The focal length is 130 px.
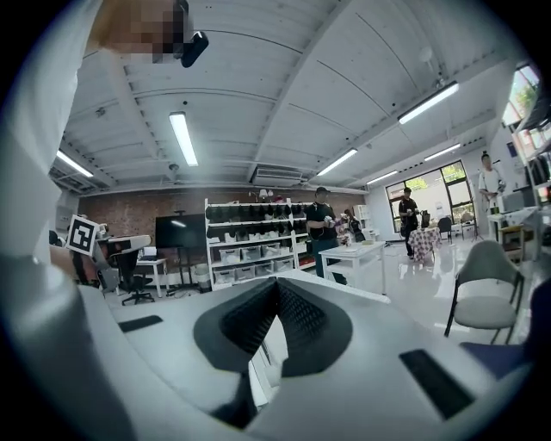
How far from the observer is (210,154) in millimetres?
2655

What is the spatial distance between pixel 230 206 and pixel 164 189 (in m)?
2.083

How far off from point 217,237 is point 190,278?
1.235 m

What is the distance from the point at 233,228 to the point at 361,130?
3679 mm

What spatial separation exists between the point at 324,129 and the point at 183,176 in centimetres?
386.8

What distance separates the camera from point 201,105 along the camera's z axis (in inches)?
56.38

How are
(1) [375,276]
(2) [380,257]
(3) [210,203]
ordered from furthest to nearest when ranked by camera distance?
(3) [210,203] > (1) [375,276] > (2) [380,257]

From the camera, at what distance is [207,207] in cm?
276.1

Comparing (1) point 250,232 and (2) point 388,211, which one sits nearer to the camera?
(1) point 250,232

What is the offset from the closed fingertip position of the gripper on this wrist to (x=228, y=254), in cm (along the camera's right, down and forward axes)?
(-105.5, 80.3, 254.2)

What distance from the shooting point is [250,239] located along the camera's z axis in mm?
3049

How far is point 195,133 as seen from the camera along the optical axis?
1948 millimetres

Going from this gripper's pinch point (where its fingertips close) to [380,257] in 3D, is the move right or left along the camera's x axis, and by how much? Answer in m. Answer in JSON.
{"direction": "right", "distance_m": 1.564}

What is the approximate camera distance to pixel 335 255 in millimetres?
1494

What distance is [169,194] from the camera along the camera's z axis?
297.3 cm

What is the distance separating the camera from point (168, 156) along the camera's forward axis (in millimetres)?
2291

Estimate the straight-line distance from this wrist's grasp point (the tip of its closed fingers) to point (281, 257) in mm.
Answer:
3444

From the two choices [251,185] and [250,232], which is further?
[251,185]

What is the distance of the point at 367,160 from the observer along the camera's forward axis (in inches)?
138.66

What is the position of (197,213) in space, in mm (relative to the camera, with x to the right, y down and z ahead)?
(-2180, -45, 3220)

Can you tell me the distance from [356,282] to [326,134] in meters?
2.777

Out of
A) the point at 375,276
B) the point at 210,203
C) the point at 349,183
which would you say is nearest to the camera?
the point at 375,276

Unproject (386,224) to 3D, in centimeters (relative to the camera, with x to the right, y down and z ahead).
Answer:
(523.8, 46.0, 518.5)

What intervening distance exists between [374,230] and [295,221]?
4803mm

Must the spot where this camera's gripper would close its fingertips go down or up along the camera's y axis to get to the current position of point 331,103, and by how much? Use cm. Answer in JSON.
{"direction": "up", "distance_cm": 188.4}

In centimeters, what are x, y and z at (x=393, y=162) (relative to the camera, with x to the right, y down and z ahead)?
(388.1, -176.9, 336.8)
